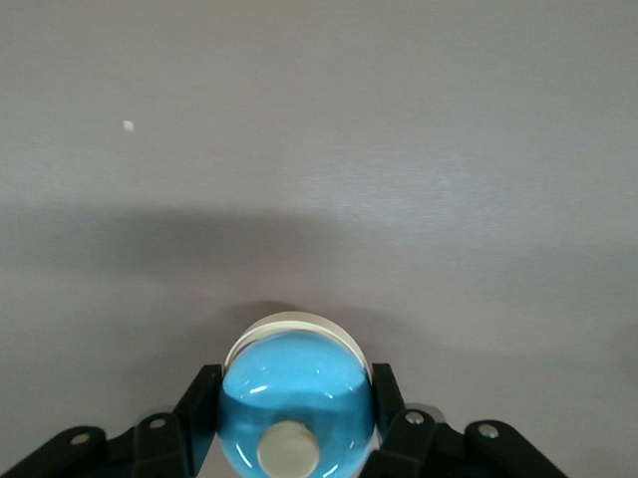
Depth comparison between the blue bell @ (296, 383) and the spot at (141, 16): which is farther? Use a full sentence.
Measured from the camera, the farther of the blue bell @ (296, 383) and the spot at (141, 16) is the spot at (141, 16).
Determine whether the spot at (41, 59) is located at a distance greater than 0.076 metres from the camera. (yes/no)
yes
What's the depth to the spot at (226, 417), in metres? Use a full sentence.
The spot at (226, 417) appears at a camera distance of 0.130 metres.
Looking at this photo, what's the depth of the spot at (33, 17), in metres? Use a full sentence.
The spot at (33, 17) appears at a camera distance of 0.180 metres.
Between the spot at (294, 412) and the spot at (446, 170), which is further from where the shot was taken? Use a full sentence.
Comparing the spot at (446, 170) with the spot at (294, 412), the object at greater depth is the spot at (446, 170).
How far off is the spot at (342, 300) from whoever took this picture, in metres? Use a full sentence.
The depth of the spot at (342, 300) is 0.189 metres.
